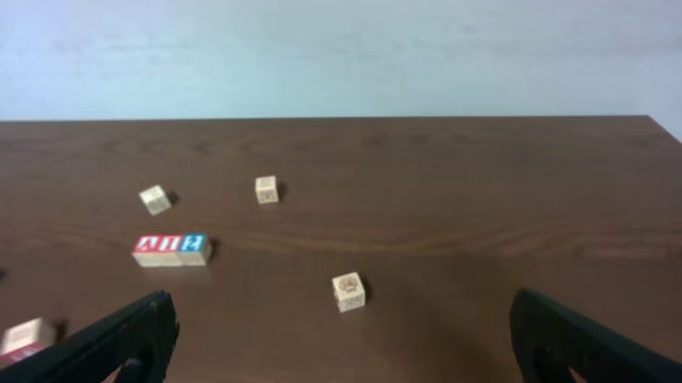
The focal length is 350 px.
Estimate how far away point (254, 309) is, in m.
0.408
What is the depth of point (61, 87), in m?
0.746
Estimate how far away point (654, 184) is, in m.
0.532
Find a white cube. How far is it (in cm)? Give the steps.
Location: (348, 290)
Edges: (344, 274), (353, 307)
Size in pixels = √((353 − 344)² + (307 − 274)²) = 34 px
True size ≈ 3.8 cm
Depth = focal length × true size / size in pixels = 350 × 3.8 / 34 = 39.1 cm
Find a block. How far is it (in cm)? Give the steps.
Location: (155, 198)
Edges: (149, 188), (160, 211)
Size in pixels = √((160 − 149)² + (211 − 188)²) = 25 px
True size ≈ 3.9 cm
Depth = focal length × true size / size in pixels = 350 × 3.9 / 25 = 54.6 cm
